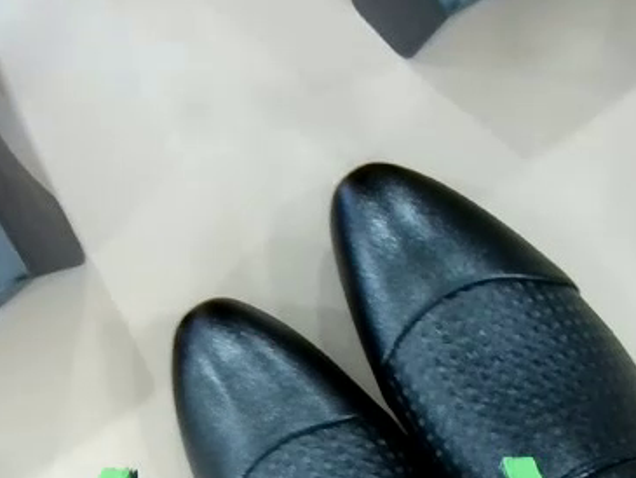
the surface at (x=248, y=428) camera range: 0.208 m
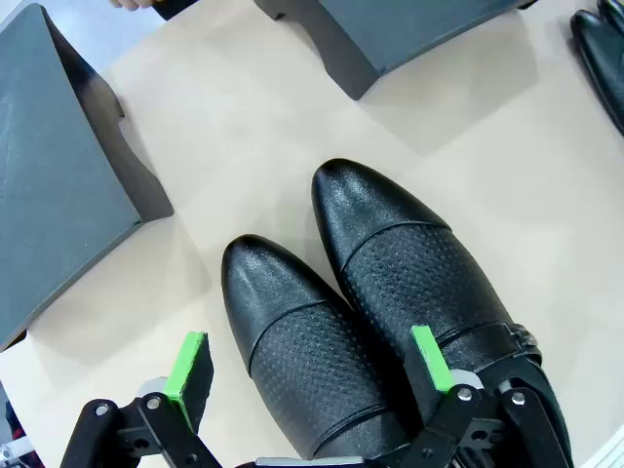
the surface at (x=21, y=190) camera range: 0.200 m
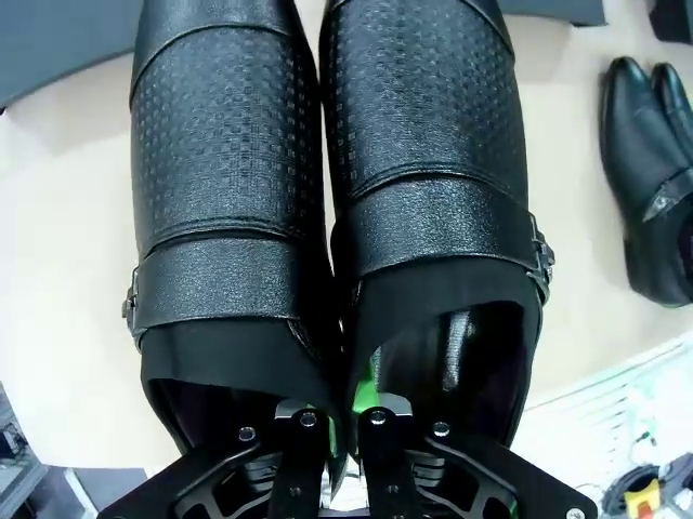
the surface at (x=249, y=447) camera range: 0.102 m
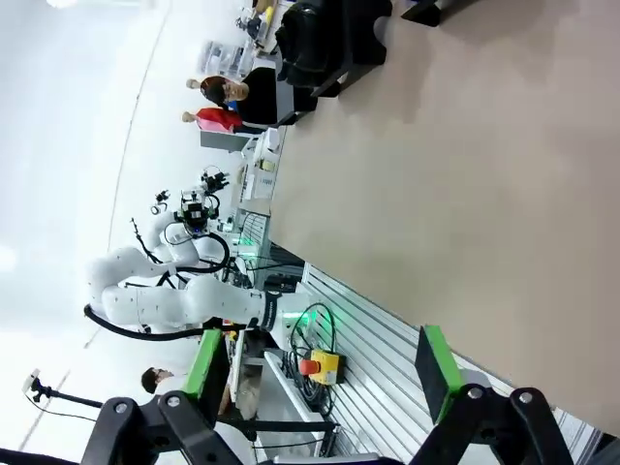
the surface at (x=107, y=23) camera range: 4.542 m
